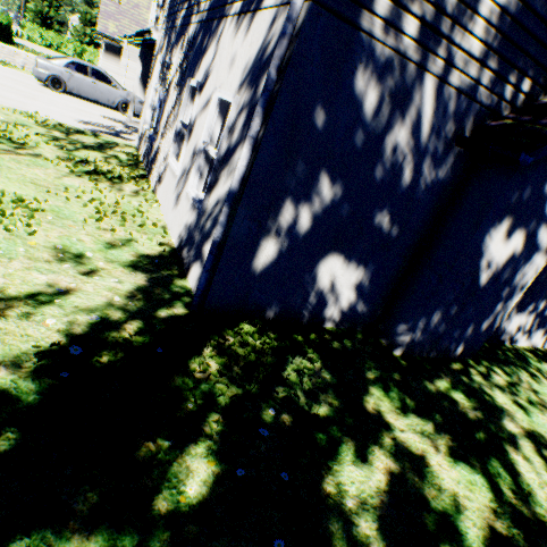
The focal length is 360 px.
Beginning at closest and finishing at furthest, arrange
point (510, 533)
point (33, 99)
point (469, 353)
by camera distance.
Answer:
point (510, 533), point (469, 353), point (33, 99)

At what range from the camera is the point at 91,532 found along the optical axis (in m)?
2.09

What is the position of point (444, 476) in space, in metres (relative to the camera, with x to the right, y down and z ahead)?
(1.74, 2.08, 3.74)

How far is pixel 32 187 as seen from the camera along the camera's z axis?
20.3 ft

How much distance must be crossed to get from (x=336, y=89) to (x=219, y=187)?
5.91 ft

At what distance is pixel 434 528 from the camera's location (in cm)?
311

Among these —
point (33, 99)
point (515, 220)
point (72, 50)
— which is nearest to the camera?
point (515, 220)

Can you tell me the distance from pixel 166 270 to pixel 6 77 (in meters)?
15.8

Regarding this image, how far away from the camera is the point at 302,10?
3531 millimetres

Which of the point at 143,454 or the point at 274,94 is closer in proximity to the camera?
the point at 143,454

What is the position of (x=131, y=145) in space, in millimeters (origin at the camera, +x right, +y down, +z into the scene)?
(-4855, -4315, 12247)

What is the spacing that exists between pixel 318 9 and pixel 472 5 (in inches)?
71.9

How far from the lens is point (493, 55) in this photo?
176 inches

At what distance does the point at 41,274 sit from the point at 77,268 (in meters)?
0.46

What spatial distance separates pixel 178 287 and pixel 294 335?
5.76 ft

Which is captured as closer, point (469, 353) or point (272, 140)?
point (272, 140)

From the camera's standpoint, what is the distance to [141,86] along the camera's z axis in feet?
66.4

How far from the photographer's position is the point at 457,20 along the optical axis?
4.08 m

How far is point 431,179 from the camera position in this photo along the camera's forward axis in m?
5.06

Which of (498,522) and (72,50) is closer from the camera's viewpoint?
(498,522)

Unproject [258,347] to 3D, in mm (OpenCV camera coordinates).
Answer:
(-200, 935, 4504)

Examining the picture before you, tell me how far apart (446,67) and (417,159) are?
101 centimetres

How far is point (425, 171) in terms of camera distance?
4.94 metres
